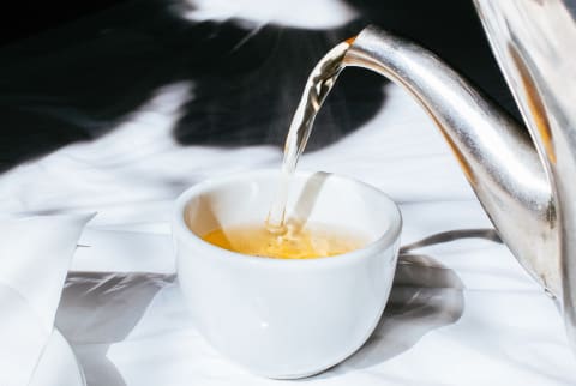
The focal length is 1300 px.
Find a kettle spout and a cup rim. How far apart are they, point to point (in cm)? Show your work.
Kettle spout: at (478, 149), depth ≈ 47.9 cm
Cup rim: at (268, 260), depth ≈ 47.7 cm
Difference in the image plane ≈ 8.8 cm
Depth difference = 47.9 - 47.7 = 0.2 cm
Total distance = √(difference in the image plane² + depth difference²) = √(8.8² + 0.2²) = 8.8 cm
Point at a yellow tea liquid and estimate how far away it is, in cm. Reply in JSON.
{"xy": [286, 241], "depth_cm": 54.8}
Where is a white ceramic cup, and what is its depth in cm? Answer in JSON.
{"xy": [286, 290], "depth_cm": 47.9}
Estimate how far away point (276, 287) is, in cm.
47.9
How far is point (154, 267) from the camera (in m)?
0.597
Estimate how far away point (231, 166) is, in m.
0.753
